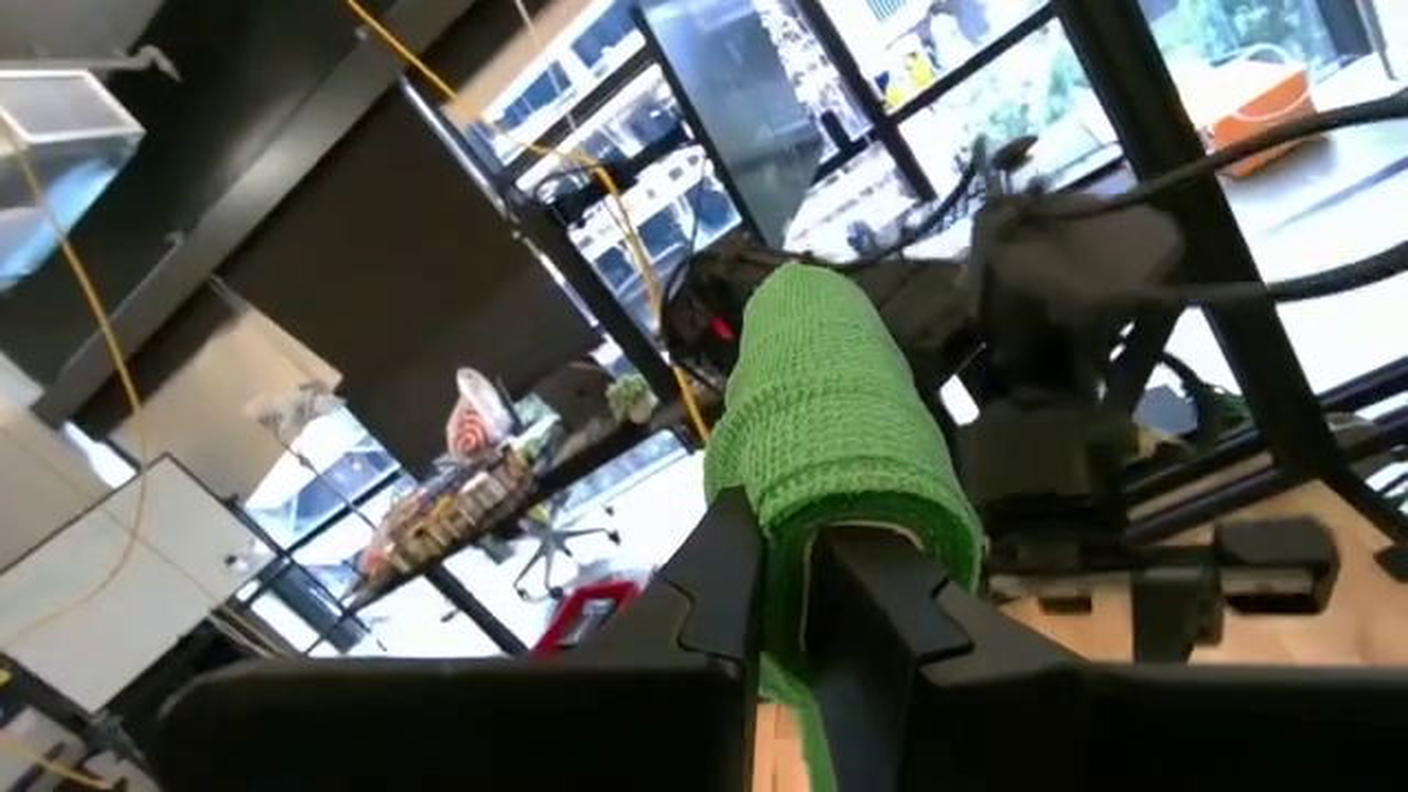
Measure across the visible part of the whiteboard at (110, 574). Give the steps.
Actual span ≈ 83.1 cm
Edges: (69, 526), (173, 646)
Apparent span = √((173 - 69)² + (646 - 526)²) = 159 px
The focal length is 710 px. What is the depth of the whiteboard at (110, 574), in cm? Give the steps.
Depth = focal length × actual span / apparent span = 710 × 83.1 / 159 = 371.1 cm
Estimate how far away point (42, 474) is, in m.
3.977
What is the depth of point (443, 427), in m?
3.930
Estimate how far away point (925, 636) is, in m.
0.062
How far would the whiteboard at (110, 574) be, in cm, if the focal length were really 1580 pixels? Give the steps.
Depth = focal length × actual span / apparent span = 1580 × 83.1 / 159 = 825.8 cm
